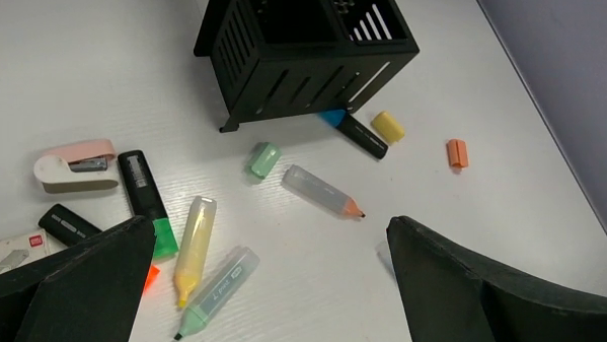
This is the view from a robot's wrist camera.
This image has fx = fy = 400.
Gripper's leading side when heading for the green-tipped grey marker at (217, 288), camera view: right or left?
left
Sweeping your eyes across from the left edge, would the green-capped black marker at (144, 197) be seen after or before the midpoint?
before
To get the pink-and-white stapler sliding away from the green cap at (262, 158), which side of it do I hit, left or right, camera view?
right
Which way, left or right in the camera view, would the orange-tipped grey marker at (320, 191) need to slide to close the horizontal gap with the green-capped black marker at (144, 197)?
left
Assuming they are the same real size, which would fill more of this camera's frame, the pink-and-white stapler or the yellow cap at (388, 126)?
the pink-and-white stapler
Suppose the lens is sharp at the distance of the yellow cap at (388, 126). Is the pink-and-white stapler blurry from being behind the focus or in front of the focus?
in front of the focus
